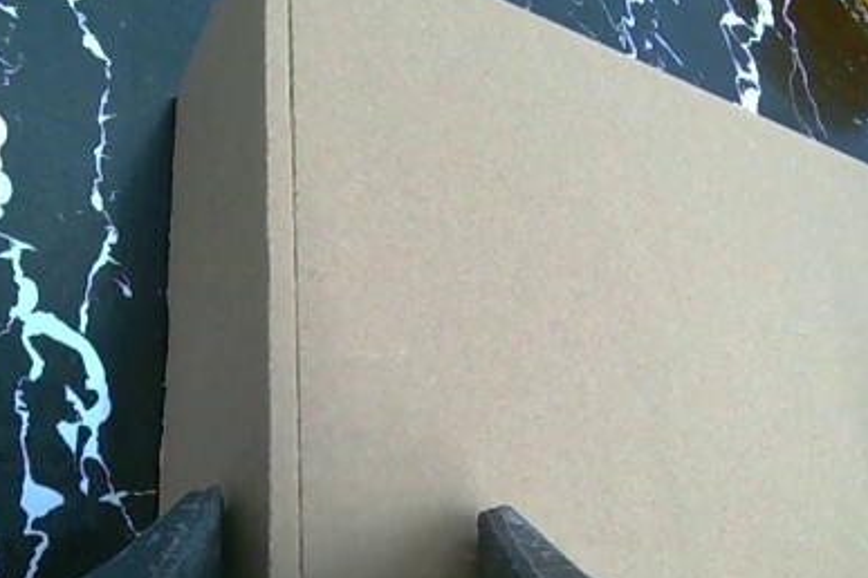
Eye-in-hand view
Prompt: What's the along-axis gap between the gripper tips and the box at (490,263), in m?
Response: 0.05 meters.

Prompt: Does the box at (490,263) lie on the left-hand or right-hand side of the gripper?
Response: Right.

